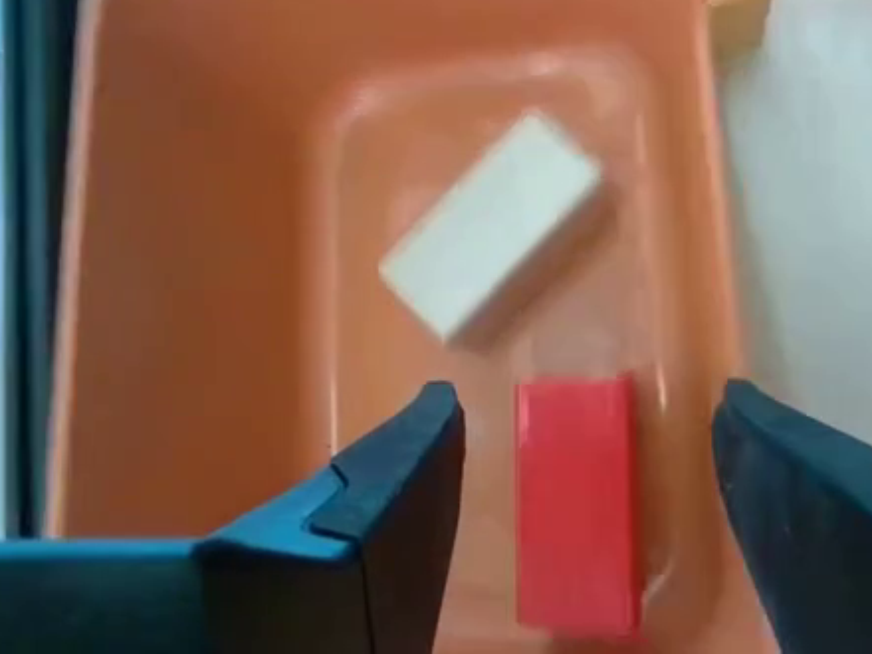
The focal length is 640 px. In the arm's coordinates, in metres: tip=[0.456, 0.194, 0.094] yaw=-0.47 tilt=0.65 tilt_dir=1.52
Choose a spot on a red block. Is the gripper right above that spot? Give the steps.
Red block: pixel (575, 429)
Going straight down, the gripper lands at: (632, 429)
Error right in the picture ~ -0.014 m
Error up in the picture ~ 0.001 m
Picture right, in the arm's axes = (cos(yaw), sin(yaw)) = (cos(-0.47), sin(-0.47)) = (0.892, -0.453)
Picture up, in the arm's axes = (-sin(yaw), cos(yaw)) = (0.453, 0.892)
Move = error right * picture right + error up * picture up = -0.014 * (0.892, -0.453) + 0.001 * (0.453, 0.892) = (-0.012, 0.007) m
New position = tip + move = (0.456, 0.194) + (-0.012, 0.007) = (0.444, 0.201) m
Length of the move = sqrt((-0.012)**2 + 0.007**2) = 0.014 m
Lined up (within 0.02 m)? 0.014 < 0.02, so yes
